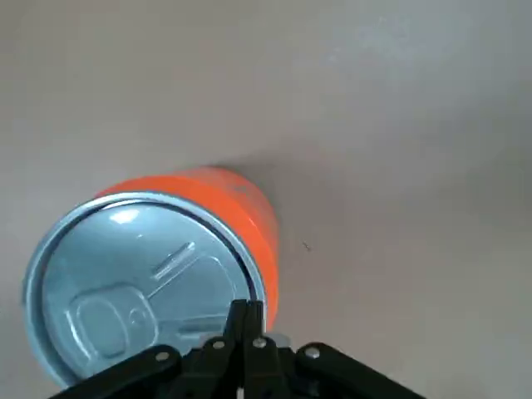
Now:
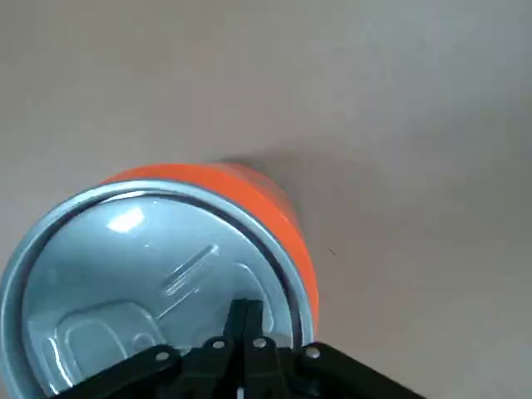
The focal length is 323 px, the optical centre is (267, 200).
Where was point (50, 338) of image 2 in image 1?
[65, 312]
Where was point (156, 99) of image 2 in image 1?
[150, 111]
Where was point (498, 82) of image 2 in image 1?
[450, 101]
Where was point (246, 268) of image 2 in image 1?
[216, 260]
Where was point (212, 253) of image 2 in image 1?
[189, 248]
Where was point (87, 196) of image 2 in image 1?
[93, 204]
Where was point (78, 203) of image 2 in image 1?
[86, 209]
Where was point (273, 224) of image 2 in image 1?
[238, 226]
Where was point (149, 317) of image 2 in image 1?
[141, 296]
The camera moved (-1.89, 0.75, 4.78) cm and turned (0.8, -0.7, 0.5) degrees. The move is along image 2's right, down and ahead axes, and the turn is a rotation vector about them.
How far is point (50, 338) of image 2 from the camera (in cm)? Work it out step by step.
Match in image 1: (65, 312)
Lens distortion: small
Corrected for the turn = (65, 312) rotated by (-0.8, 0.7, -0.5) degrees = (70, 318)
Parallax in x = 70 - 50 = 20 px
Pixels from centre = 70 - 267 = -197 px
Depth = (focal length * move right - pixels from centre * move ahead) / parallax = (323 * (-1.89) - (-197) * 4.78) / 20 = (-610.47 - (-941.66)) / 20 = 331.19 / 20 = 16.6 cm
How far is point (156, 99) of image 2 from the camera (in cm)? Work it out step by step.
Match in image 1: (150, 111)
Lens distortion: small
Corrected for the turn = (150, 111) rotated by (-0.8, 0.7, -0.5) degrees = (154, 117)
Parallax in y = 117 - 99 = 18 px
Pixels from centre = 117 - 200 = -83 px
Depth = (focal length * move down - pixels from centre * move ahead) / parallax = (323 * 0.75 - (-83) * 4.78) / 18 = (242.25 - (-396.74)) / 18 = 638.99 / 18 = 35.5 cm
